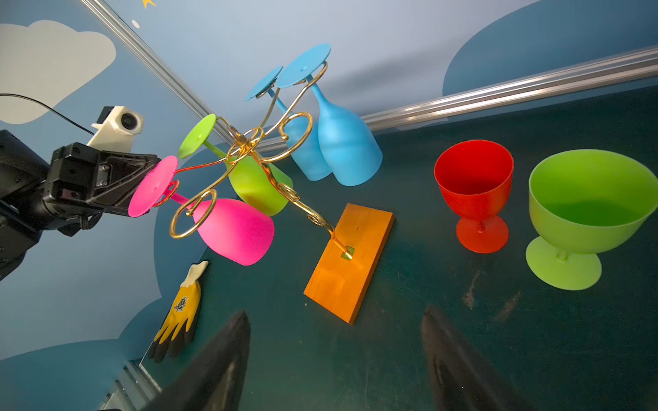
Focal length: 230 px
distance the spot at pixel (x=504, y=238) and the spot at pixel (x=135, y=203)
I need it in centimeters. Leave out the unit. -> 52.1
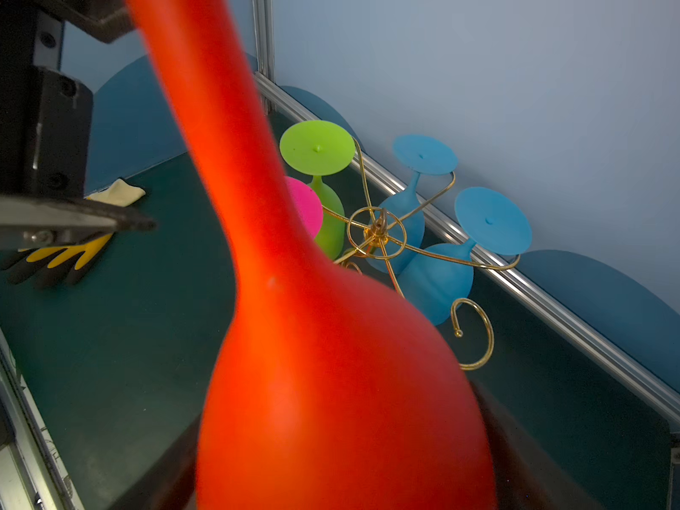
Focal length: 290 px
distance the spot at pixel (x=83, y=419) and the spot at pixel (x=588, y=419)
I need it in centimeters. Leave out the unit. -> 83.0
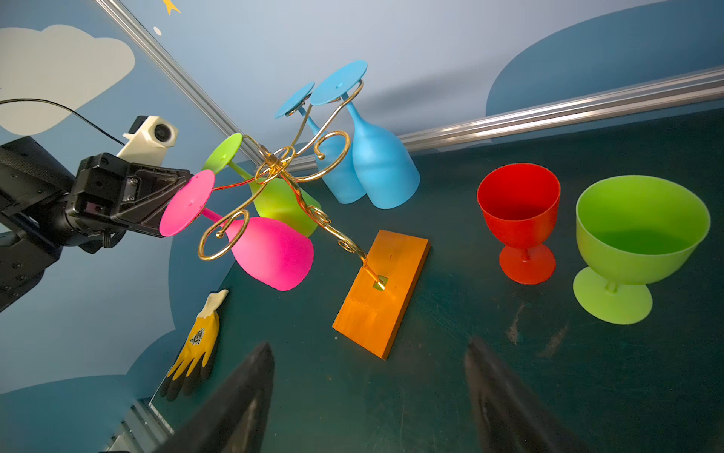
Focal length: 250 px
distance the spot at pixel (x=628, y=118) and the spot at pixel (x=483, y=390)
I need it in centimeters. Leave out the unit. -> 60.5
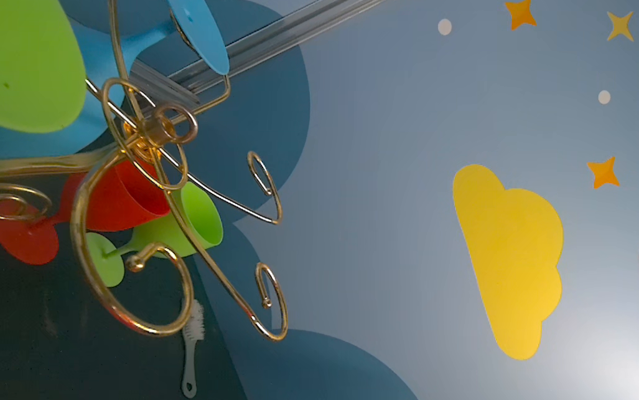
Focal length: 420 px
distance the spot at pixel (x=247, y=234) and the spot at pixel (x=55, y=352)
I need it in centimeters. Leave out the unit. -> 40.7
